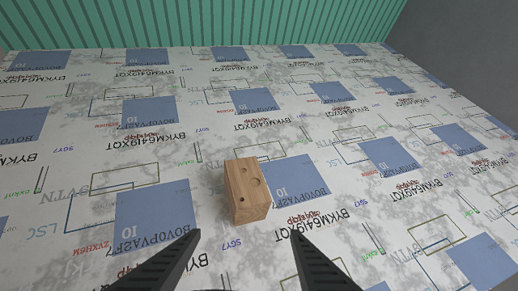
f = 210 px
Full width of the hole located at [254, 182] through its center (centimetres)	1.5
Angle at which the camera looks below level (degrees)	48
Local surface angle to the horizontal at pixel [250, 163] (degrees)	0
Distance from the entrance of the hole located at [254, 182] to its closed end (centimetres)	0.4
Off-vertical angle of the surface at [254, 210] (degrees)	0
